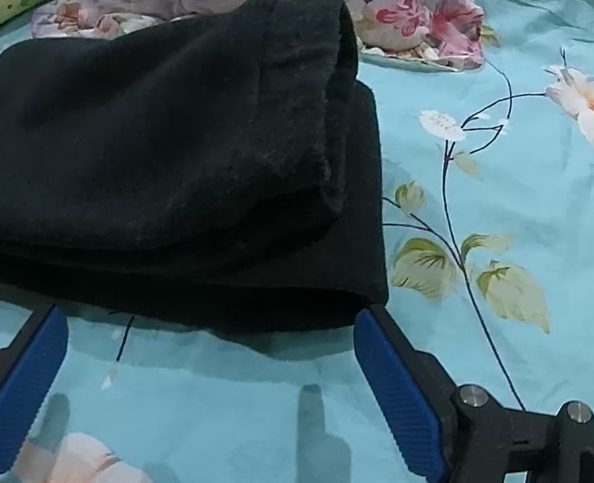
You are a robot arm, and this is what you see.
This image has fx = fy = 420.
The point at column 483, row 344 is how far from the camera, in mm? -> 161
Checking: how far is the point at column 476, row 176 from my camera right now, in mm? -> 227
Quick one: depth of the point at column 35, row 437, in mm? -> 129
Tell me the distance from the viewpoint to the point at column 556, row 191. In mm, please. -> 221
How much distance lies between the point at column 286, row 157 and the point at column 556, row 191, point to point, in mm? -> 191
